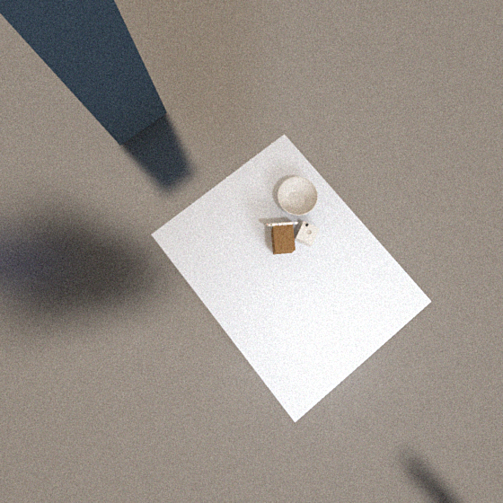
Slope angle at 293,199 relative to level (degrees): 1°
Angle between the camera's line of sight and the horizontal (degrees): 82°
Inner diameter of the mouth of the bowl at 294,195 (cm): 15.8 centimetres
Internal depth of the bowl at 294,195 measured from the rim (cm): 4.9 centimetres
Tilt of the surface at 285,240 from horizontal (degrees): 0°
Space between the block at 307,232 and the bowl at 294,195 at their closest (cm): 2.4 centimetres
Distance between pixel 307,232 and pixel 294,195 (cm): 17.7 centimetres
